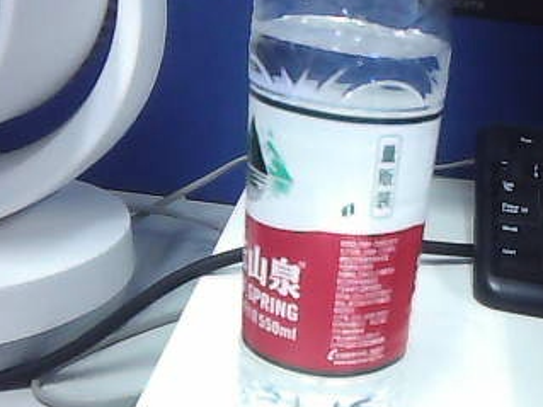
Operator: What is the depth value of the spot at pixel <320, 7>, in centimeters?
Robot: 22.6 centimeters
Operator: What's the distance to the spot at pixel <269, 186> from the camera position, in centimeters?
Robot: 24.5 centimeters
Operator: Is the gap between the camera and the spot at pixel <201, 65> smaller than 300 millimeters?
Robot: no
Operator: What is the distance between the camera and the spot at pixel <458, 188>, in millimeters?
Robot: 541 millimeters
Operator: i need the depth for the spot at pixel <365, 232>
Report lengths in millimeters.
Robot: 240 millimeters
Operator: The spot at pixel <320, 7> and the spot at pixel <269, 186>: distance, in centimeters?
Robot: 5.5 centimeters
